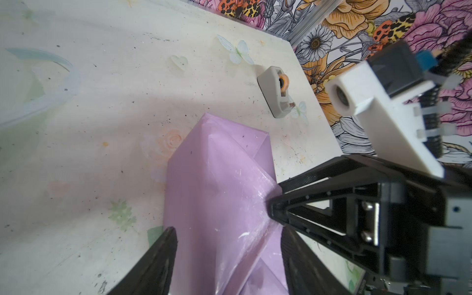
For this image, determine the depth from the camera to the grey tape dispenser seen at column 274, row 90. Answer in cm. It's roughly 41.5 centimeters from the lens.
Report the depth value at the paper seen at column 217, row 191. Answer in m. 0.123 meters or so.
